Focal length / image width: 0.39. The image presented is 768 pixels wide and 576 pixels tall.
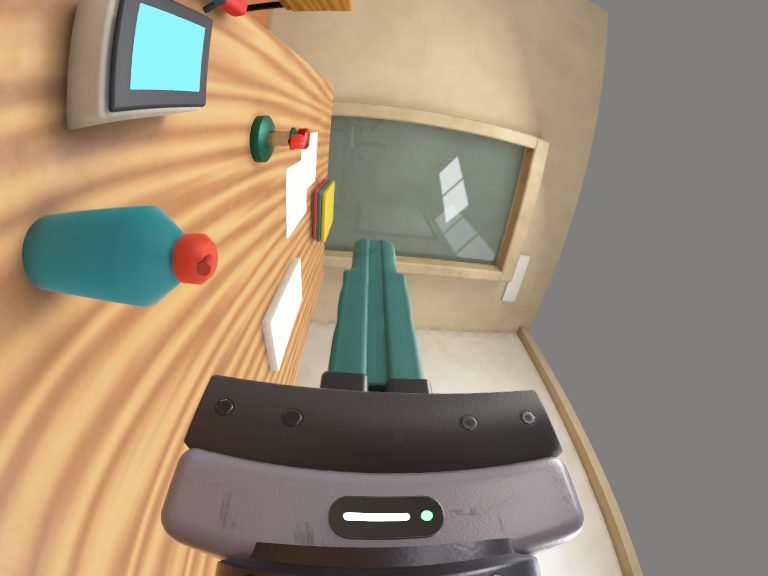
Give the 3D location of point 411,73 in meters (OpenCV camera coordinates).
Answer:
(0.234, -1.824, 2.063)

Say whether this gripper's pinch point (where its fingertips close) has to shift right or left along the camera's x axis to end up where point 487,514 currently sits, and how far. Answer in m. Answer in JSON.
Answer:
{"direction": "right", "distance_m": 0.024}

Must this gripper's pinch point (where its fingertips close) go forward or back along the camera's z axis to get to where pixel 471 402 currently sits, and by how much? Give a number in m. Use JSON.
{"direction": "back", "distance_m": 0.105}

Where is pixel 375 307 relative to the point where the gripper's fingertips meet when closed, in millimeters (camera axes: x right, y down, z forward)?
(3, 27, -59)

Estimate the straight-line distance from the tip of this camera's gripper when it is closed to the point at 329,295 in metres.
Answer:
3.084

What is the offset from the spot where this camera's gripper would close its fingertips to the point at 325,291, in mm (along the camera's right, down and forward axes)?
(-625, 58, 2998)

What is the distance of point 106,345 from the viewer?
203mm

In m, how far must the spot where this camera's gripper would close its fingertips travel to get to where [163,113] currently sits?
0.276

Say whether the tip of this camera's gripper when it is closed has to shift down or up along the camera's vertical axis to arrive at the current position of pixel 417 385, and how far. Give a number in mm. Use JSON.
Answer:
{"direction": "down", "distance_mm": 46}

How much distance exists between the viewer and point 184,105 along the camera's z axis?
8.24 inches

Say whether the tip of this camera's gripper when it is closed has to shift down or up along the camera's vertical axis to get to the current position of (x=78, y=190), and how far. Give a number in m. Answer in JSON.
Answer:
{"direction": "up", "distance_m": 0.065}

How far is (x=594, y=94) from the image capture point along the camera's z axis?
6.706 ft

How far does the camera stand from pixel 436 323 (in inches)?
135.81

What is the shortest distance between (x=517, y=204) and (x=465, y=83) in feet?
4.062

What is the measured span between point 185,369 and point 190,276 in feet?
1.103

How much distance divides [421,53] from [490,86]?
677 mm

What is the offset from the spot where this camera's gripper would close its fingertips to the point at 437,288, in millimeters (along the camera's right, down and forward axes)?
(588, 25, 3029)

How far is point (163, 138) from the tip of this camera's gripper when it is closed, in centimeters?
31.9

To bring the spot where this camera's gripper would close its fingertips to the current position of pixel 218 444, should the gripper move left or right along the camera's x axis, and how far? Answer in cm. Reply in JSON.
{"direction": "left", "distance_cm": 2.6}

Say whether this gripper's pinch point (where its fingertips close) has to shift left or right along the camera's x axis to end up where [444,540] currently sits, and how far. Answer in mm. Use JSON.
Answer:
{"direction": "right", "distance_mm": 16}
